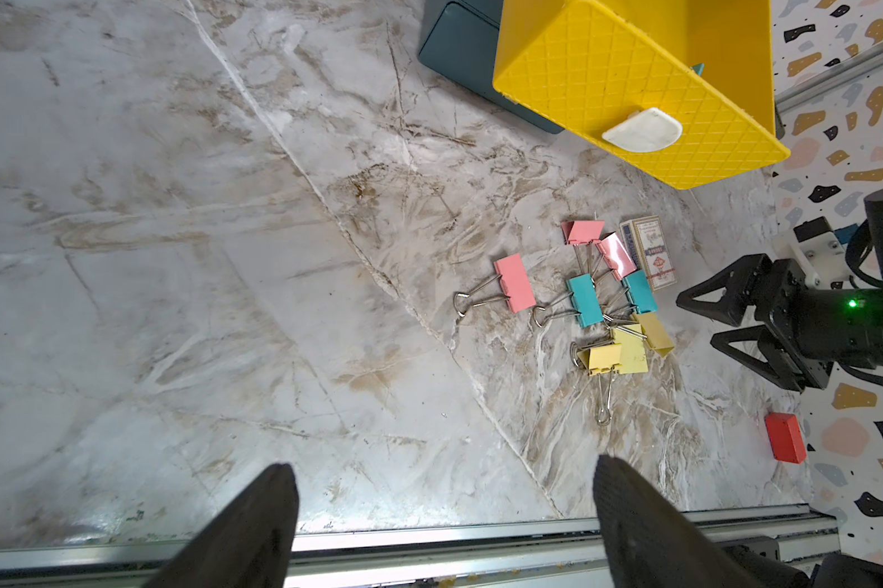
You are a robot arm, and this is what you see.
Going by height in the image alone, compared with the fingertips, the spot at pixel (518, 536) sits lower.
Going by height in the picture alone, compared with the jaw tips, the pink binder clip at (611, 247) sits higher.
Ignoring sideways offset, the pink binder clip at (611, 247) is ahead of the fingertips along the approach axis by 13.6 inches.
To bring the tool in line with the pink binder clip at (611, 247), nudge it right.
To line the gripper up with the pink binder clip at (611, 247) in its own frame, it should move 7.7 inches right and 3.7 inches down.
